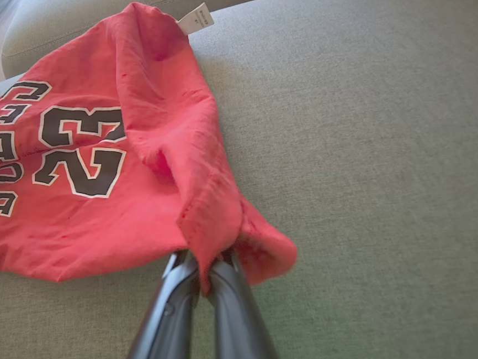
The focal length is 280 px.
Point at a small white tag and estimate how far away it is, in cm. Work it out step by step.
Location: (197, 19)
Edge pixels: (183, 31), (209, 12)
Apparent size = √((209 - 183)² + (31 - 12)²) = 32 px
True size ≈ 3.0 cm
Distance = focal length × true size / apparent size = 280 × 3.0 / 32 = 26.2 cm
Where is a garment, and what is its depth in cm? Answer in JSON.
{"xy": [58, 190], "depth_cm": 21.0}
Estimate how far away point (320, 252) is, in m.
0.153
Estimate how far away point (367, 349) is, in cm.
13.0
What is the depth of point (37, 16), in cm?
54.2
